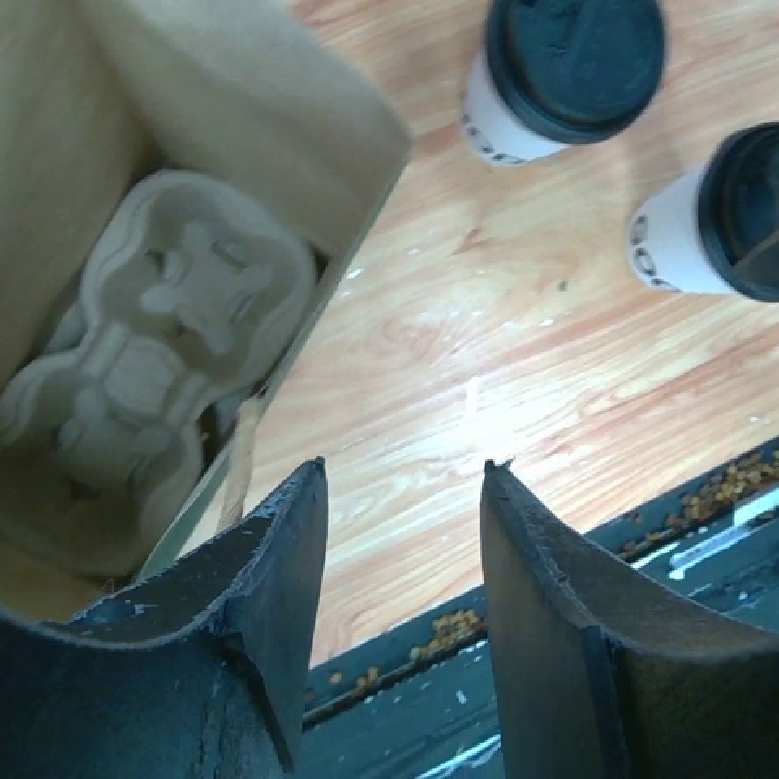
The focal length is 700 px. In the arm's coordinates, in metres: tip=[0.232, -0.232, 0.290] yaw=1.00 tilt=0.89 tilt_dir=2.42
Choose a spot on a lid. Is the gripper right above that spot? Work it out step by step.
Lid: pixel (576, 49)
Spot straight below the gripper: (320, 416)
Offset right in the image ≈ 0.106 m
Offset up in the image ≈ 0.174 m
Image right, in the arm's axes = (cos(yaw), sin(yaw)) = (cos(1.00), sin(1.00)) = (0.540, 0.841)
Image up, in the arm's axes = (-sin(yaw), cos(yaw)) = (-0.841, 0.540)
Move = offset right · image right + offset up · image up = 0.106 · (0.540, 0.841) + 0.174 · (-0.841, 0.540) = (-0.089, 0.183) m
New position = tip + move = (0.232, -0.232) + (-0.089, 0.183) = (0.143, -0.049) m
Distance to move = √((-0.089)² + 0.183²) = 0.203 m
Lined up (within 0.02 m)? 0.203 ≥ 0.02, so no
